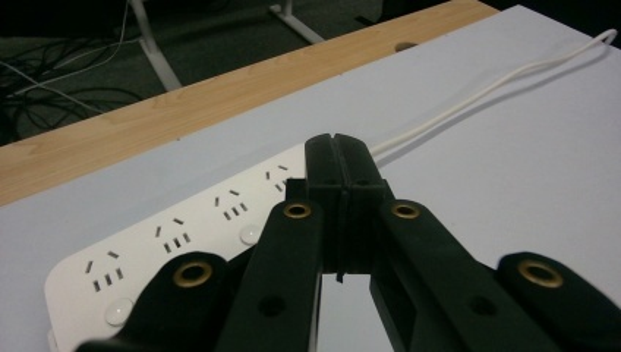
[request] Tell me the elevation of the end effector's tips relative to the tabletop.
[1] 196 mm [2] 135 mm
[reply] 2
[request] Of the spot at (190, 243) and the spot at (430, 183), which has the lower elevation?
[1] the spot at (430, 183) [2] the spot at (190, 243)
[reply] 1
